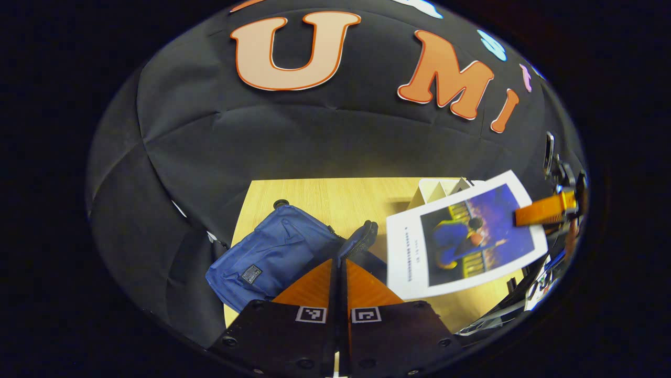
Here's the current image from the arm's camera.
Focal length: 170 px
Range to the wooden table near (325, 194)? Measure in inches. 24.0 inches or so.
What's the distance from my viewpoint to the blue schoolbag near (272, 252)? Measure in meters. It's about 0.332 meters away.
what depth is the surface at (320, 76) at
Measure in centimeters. Estimated at 32.4 centimeters.
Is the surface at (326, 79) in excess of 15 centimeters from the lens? yes
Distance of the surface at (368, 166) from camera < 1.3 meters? yes
